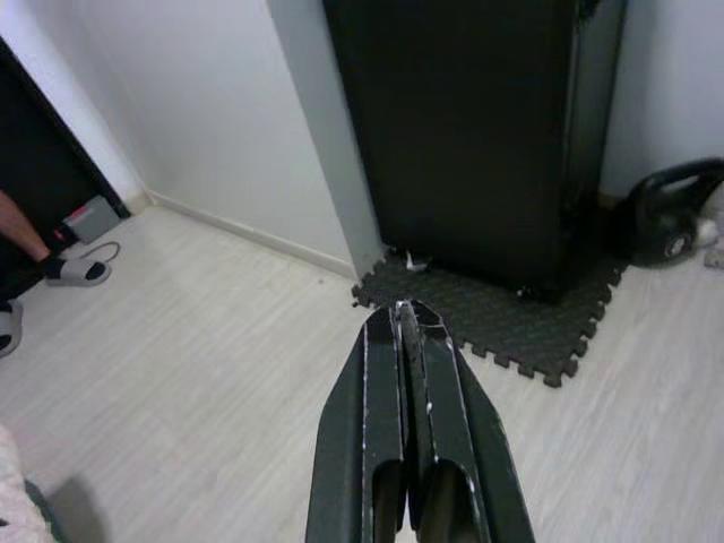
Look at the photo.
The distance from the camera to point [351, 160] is 103.7 centimeters.
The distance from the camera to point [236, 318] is 125.1 centimeters.
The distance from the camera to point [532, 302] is 102.9 centimeters.
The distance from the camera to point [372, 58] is 86.4 centimeters.
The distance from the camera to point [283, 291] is 128.3 centimeters.
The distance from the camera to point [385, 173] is 103.7 centimeters.
